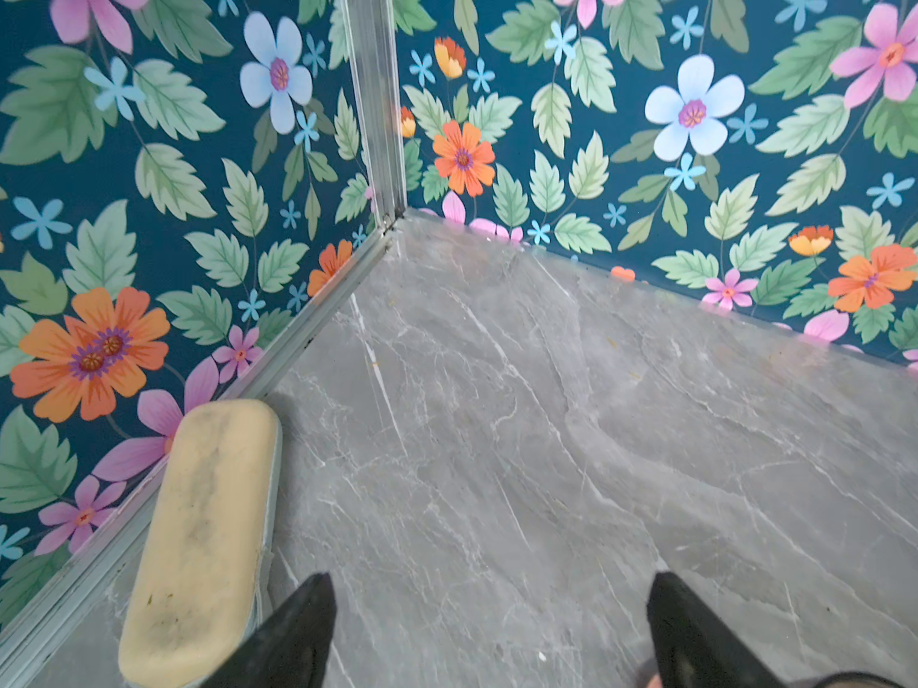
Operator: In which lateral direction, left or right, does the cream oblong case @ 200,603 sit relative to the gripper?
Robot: Left
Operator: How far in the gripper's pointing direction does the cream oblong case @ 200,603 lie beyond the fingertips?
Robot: 9.8 centimeters
